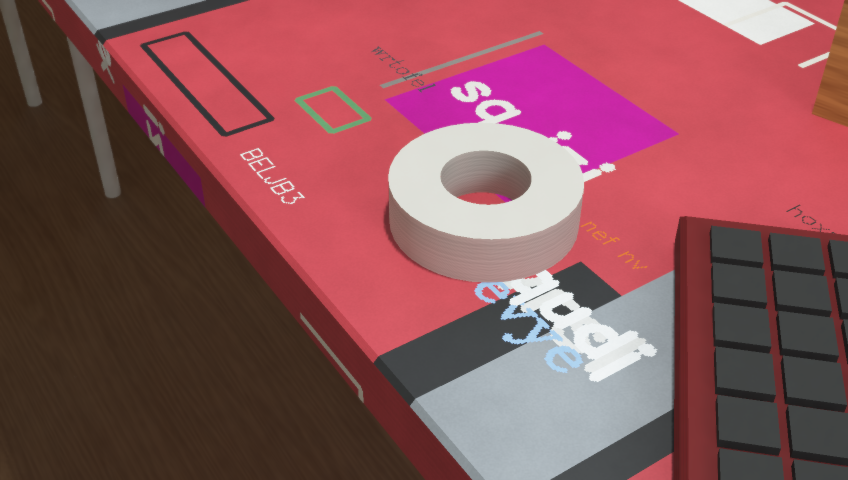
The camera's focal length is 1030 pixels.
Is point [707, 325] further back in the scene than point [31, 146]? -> Nope.
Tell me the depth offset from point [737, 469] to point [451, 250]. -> 7.4cm behind.
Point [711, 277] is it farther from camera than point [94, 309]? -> Nope.
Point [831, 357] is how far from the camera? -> That's 29.9cm.
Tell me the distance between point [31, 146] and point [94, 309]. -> 50.8cm
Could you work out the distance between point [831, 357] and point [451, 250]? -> Best guess: 12.1cm.
